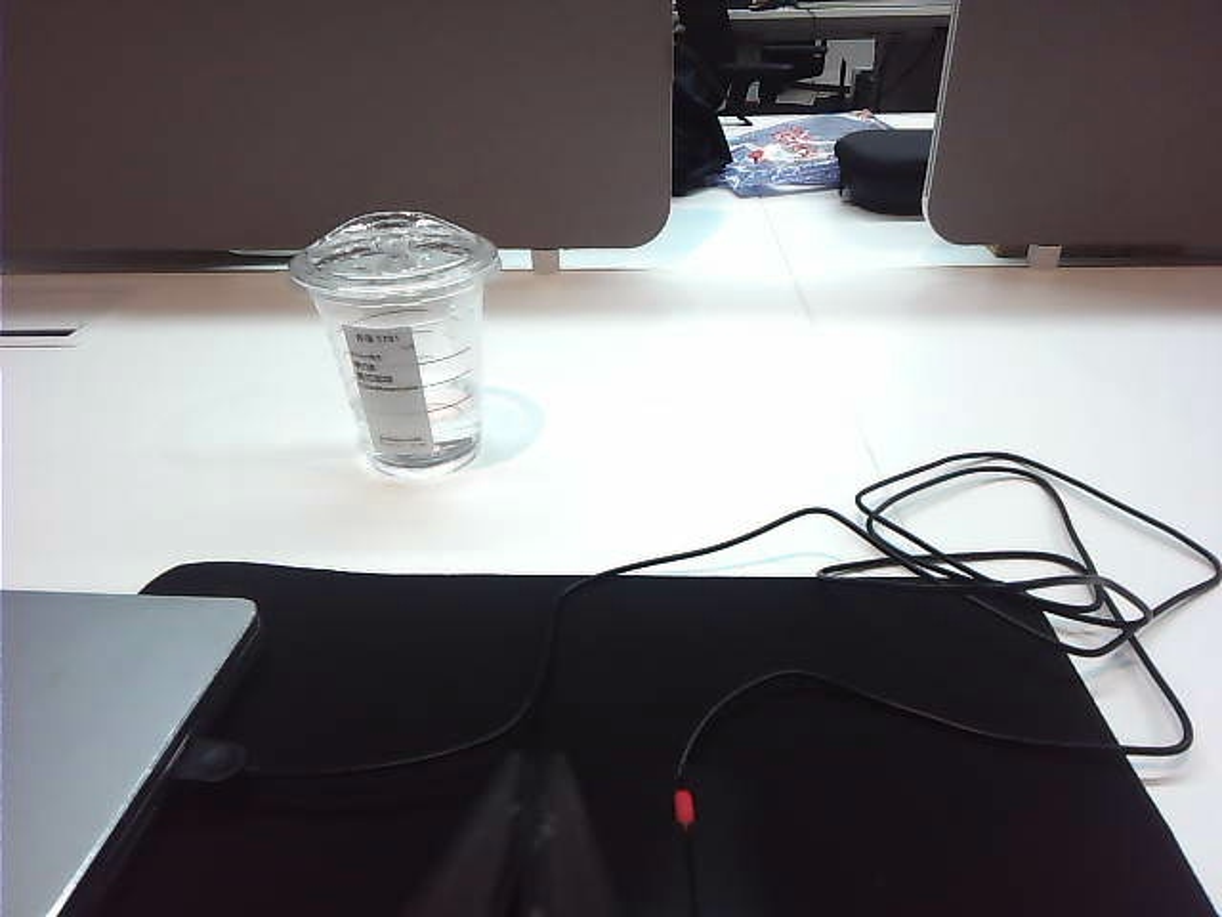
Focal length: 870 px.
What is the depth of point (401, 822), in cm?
26.1
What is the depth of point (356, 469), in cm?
45.4
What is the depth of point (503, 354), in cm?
57.9
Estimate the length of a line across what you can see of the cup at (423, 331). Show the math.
Actual span ≈ 12.8 cm
Endpoints: (373, 214), (475, 453)
Span in the image = √((475 - 373)² + (453 - 214)²) = 260 px
